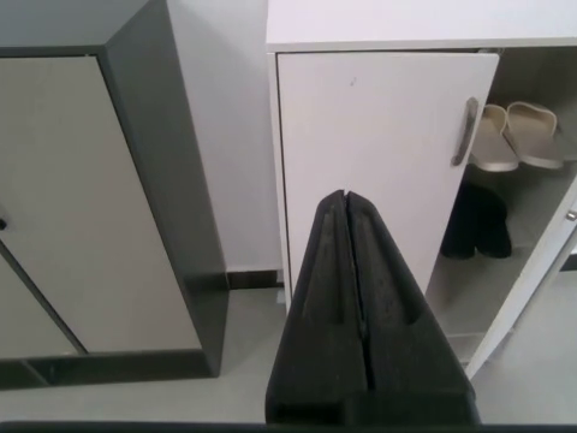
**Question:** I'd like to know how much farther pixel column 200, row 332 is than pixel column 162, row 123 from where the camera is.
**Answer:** 23.4 centimetres

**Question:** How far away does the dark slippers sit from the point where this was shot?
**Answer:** 76.4 centimetres

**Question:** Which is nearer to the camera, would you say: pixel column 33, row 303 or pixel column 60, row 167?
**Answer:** pixel column 60, row 167

